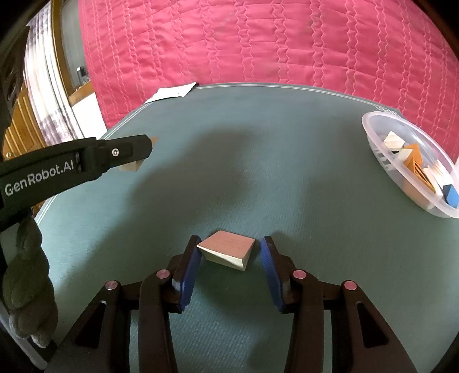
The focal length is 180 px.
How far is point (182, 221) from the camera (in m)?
0.15
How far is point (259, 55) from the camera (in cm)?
36.7
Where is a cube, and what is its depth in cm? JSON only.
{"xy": [135, 166], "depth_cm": 12.4}
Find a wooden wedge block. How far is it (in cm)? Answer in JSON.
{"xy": [227, 251], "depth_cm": 10.8}
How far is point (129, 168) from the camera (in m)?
0.13
